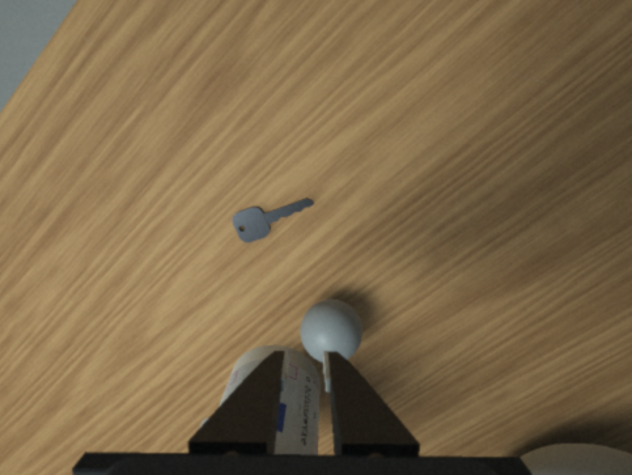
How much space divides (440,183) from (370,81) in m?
0.07

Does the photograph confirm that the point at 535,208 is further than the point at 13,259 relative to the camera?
No

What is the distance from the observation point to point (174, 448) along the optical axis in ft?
0.95

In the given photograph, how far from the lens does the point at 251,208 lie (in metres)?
0.21

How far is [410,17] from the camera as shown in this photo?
178mm

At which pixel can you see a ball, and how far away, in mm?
(331, 329), 202 mm

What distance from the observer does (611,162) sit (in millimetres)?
199

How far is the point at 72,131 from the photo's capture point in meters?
0.20

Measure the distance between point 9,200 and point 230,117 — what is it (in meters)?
0.15

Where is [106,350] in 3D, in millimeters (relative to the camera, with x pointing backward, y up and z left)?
(-257, -84, 157)

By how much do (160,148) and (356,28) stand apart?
12.9 cm

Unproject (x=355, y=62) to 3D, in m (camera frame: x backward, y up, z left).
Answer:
(-0.186, 0.094, -0.021)

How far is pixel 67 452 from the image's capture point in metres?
0.30

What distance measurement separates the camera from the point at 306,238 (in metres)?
0.22

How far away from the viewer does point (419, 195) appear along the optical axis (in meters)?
0.21

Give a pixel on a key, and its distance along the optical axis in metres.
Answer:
[263, 220], 0.215 metres

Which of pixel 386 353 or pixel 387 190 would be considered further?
pixel 386 353

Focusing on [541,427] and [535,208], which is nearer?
[535,208]
